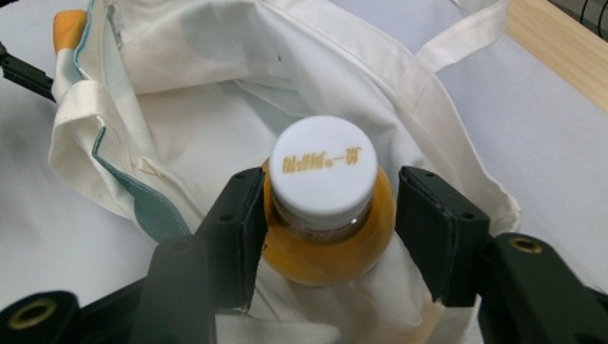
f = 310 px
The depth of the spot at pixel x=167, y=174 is 19.6 cm.
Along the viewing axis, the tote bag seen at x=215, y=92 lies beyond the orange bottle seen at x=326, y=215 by 22.1 cm.
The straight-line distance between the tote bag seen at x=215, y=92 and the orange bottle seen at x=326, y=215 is 25.0 cm.
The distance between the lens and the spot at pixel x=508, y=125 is 27.0 cm.
